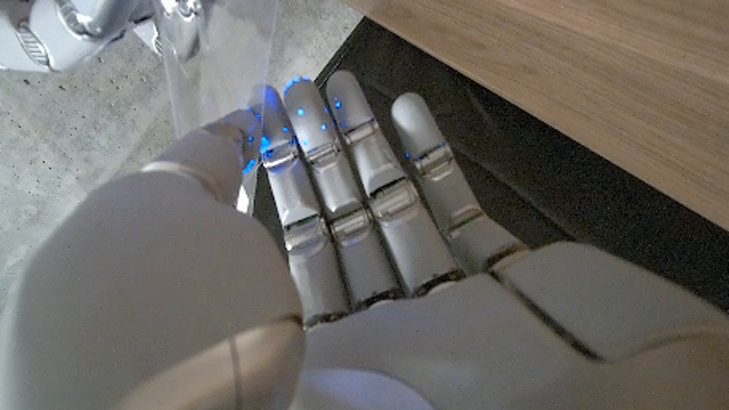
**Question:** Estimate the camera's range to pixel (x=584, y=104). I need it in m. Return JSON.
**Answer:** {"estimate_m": 0.389}

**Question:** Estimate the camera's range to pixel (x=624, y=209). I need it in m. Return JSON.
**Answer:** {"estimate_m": 0.419}

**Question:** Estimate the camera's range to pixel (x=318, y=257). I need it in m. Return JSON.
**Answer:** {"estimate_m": 0.111}

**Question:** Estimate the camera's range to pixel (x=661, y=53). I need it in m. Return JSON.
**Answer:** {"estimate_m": 0.277}

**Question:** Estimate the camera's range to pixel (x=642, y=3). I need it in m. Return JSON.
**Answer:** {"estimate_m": 0.261}

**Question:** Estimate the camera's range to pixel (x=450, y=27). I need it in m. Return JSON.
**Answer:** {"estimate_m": 0.508}

